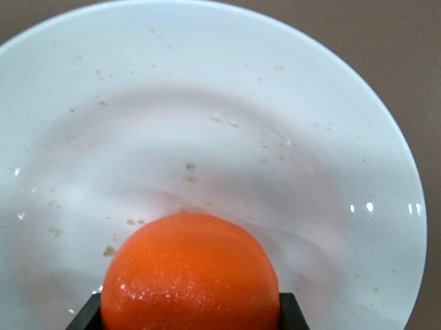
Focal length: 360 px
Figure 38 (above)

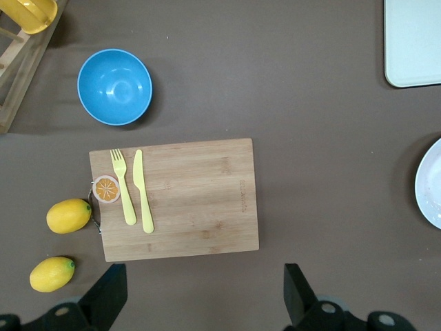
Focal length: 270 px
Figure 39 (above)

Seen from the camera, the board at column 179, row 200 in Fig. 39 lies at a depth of 552 millimetres.
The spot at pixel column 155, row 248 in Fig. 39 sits 567 millimetres from the camera.
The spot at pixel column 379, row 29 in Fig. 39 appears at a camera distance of 526 millimetres.
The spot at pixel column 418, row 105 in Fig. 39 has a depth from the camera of 547 millimetres.
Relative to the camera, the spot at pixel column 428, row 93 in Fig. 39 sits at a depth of 544 millimetres.
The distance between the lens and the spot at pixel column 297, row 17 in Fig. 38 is 164 millimetres.
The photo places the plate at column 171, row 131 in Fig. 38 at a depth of 168 millimetres.
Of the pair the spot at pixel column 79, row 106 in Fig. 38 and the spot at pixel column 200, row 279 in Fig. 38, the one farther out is the spot at pixel column 79, row 106 in Fig. 38.
